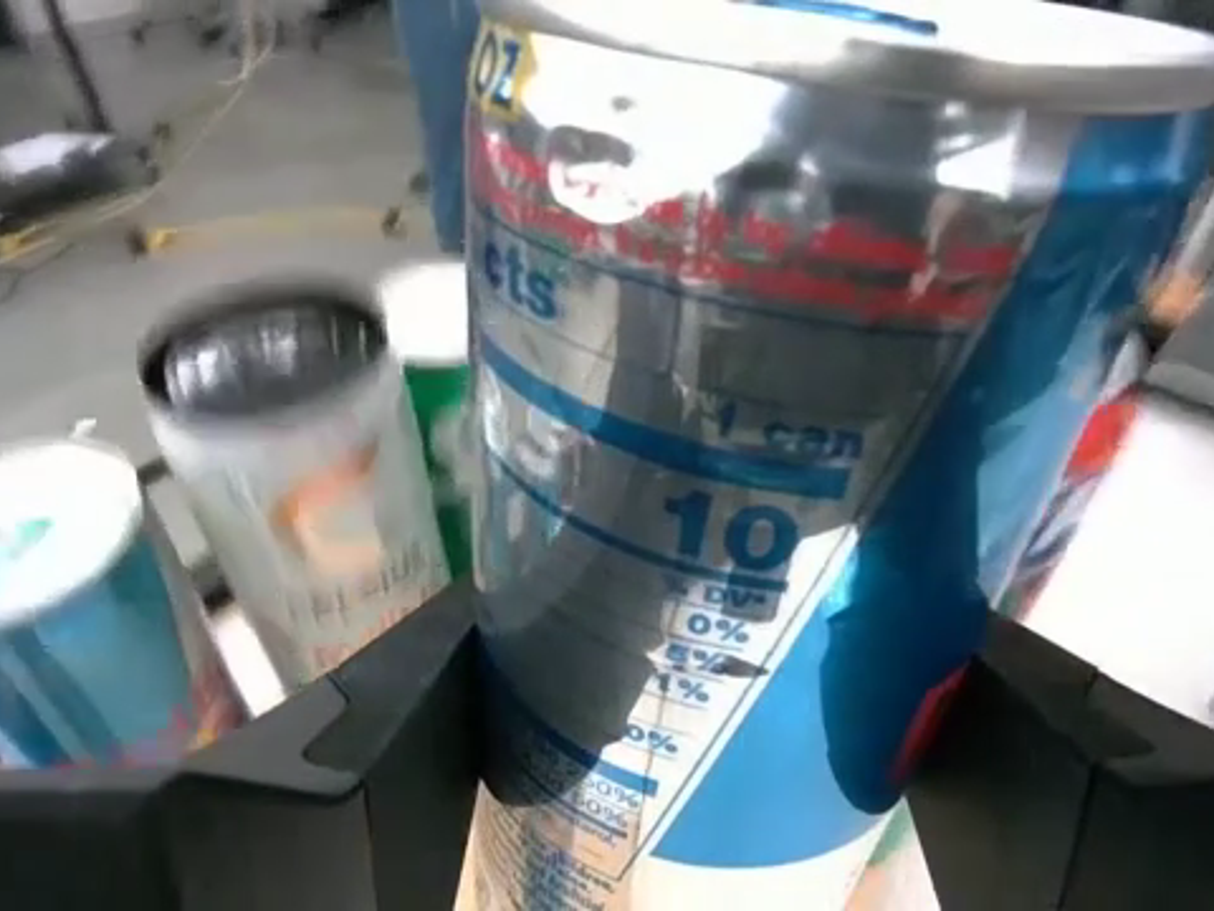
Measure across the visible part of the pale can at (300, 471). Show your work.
True size ~ 5.2 cm
Edge pixels: (201, 521), (411, 416)
Size in the image = sqrt((411 - 201)**2 + (521 - 416)**2) = 235 px
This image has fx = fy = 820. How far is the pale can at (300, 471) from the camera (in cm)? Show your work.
Depth = focal length * true size / size in the image = 820 * 5.2 / 235 = 18.1 cm
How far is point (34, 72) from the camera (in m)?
3.044
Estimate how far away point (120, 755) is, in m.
0.188
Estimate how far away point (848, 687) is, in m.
0.069
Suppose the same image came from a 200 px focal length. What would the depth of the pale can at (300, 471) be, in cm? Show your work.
Depth = focal length * true size / size in the image = 200 * 5.2 / 235 = 4.4 cm
